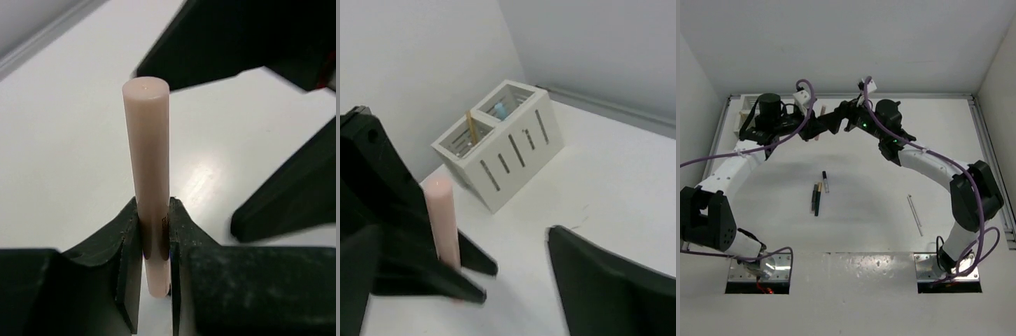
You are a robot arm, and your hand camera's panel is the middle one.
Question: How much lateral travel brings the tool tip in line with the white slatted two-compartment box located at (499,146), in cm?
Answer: right 5.2 cm

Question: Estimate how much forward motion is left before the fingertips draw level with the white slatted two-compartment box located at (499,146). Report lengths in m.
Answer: 0.284 m

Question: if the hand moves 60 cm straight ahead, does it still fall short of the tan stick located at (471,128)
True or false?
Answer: false

